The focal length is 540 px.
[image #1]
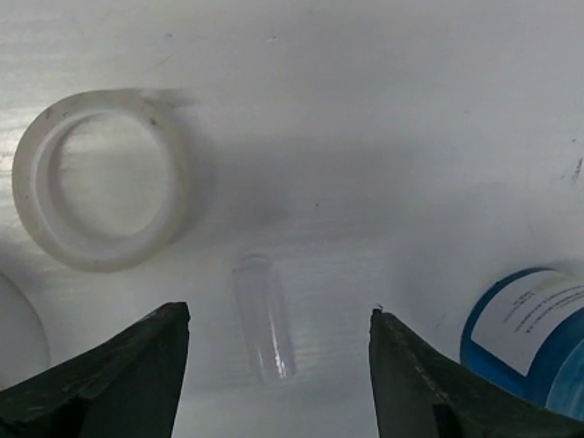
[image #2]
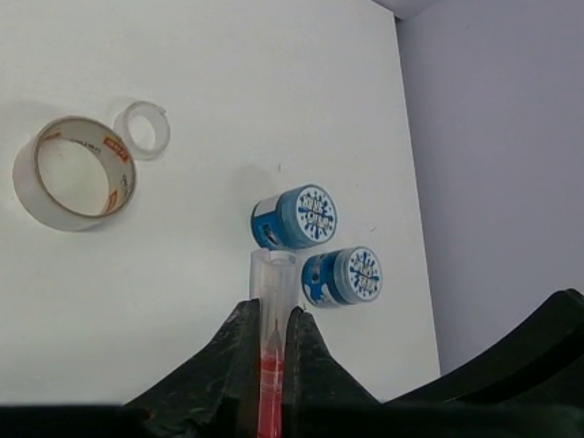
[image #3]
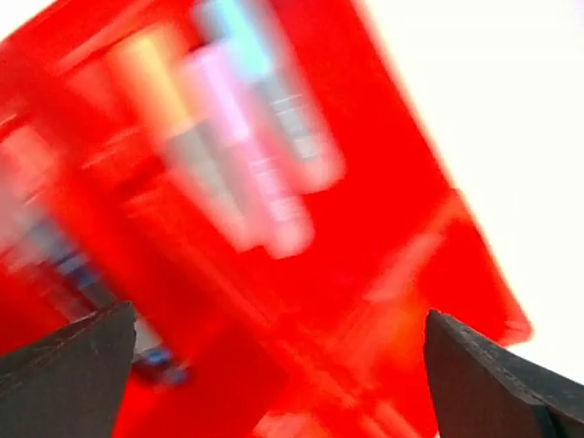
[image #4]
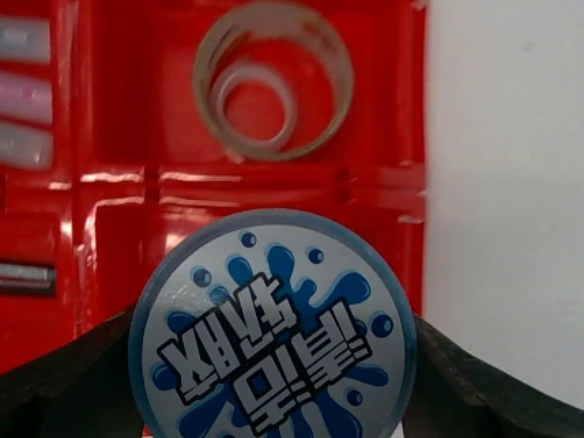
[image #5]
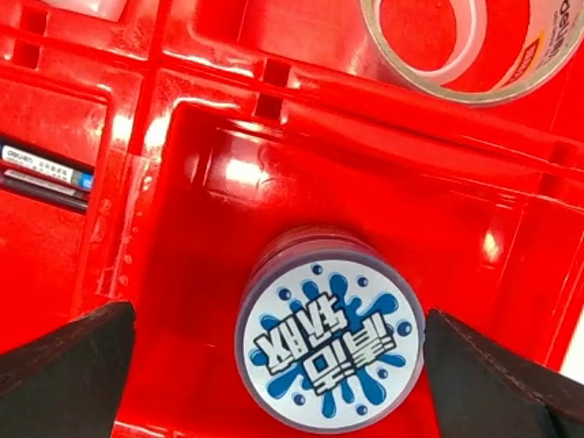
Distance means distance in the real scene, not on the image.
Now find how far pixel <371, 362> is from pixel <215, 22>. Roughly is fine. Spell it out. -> twelve centimetres
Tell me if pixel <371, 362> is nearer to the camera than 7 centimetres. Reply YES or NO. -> NO
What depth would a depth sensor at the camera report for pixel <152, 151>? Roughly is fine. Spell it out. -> sixteen centimetres
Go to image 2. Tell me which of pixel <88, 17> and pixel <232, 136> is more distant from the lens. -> pixel <232, 136>
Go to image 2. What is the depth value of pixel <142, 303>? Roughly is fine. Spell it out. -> forty-eight centimetres
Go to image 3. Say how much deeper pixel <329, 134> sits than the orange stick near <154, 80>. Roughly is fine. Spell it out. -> six centimetres
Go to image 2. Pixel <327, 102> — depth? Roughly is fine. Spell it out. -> seventy-two centimetres
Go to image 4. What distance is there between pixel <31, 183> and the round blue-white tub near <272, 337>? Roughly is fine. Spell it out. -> nineteen centimetres
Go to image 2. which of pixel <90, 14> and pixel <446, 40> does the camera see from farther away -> pixel <446, 40>
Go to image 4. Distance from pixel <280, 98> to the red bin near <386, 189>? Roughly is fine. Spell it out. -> nine centimetres
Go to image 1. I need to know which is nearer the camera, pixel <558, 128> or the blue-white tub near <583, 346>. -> the blue-white tub near <583, 346>
